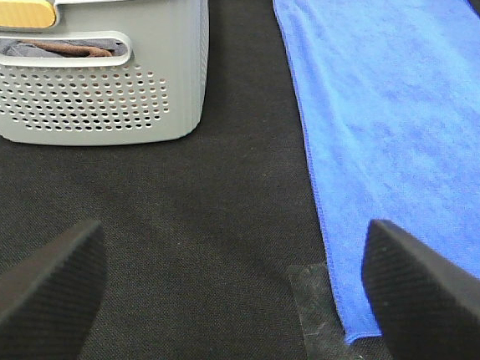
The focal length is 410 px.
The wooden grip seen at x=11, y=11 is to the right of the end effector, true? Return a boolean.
False
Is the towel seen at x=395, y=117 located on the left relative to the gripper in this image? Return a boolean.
False
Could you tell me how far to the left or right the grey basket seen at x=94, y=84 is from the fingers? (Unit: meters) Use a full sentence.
Measured sideways from the fingers, the position of the grey basket seen at x=94, y=84 is 0.13 m left.
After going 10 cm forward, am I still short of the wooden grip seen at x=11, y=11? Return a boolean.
True
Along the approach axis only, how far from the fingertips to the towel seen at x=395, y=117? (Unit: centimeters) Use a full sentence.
The fingertips would come level with the towel seen at x=395, y=117 after a forward move of 38 cm.
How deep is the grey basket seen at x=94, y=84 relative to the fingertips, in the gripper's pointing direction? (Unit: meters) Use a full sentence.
Along where the gripper points, the separation between its tips and the grey basket seen at x=94, y=84 is 0.28 m.
